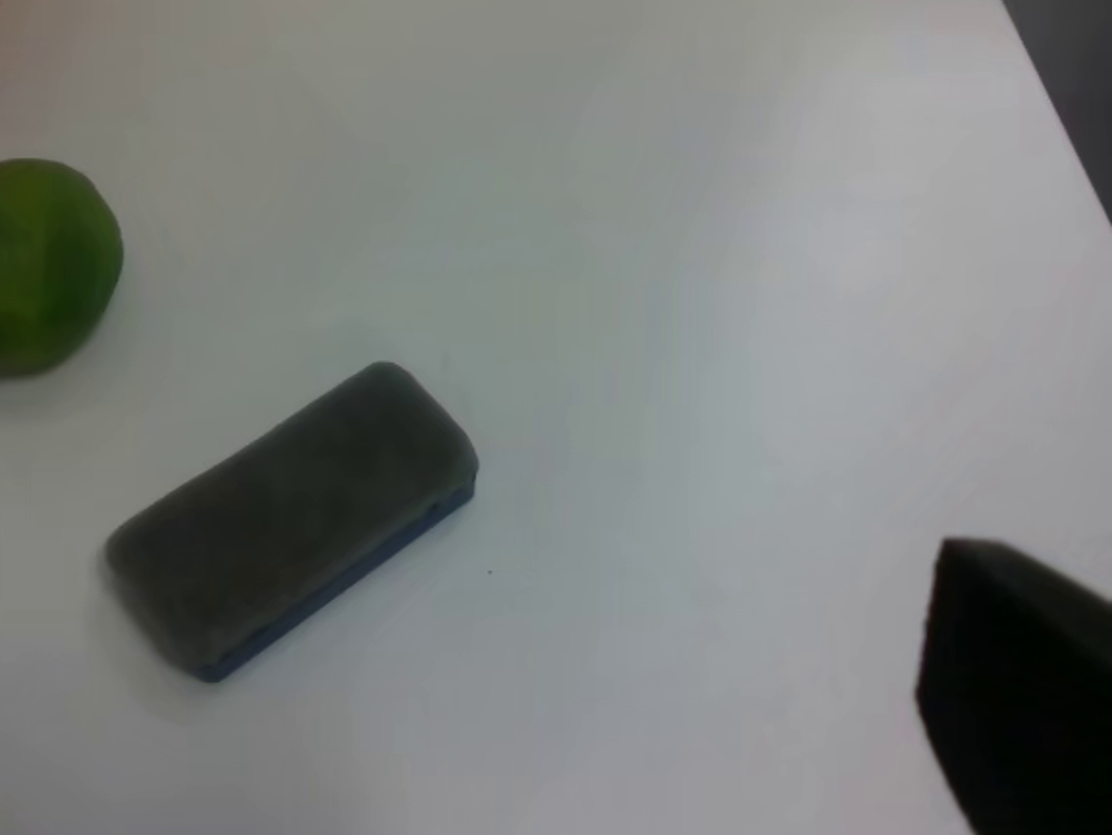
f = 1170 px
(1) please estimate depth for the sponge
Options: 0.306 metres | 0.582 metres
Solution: 0.306 metres
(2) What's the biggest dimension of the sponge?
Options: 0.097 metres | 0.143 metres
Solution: 0.097 metres
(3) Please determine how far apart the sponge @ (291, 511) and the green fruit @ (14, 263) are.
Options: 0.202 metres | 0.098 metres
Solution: 0.098 metres
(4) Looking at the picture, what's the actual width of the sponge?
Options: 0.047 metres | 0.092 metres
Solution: 0.047 metres
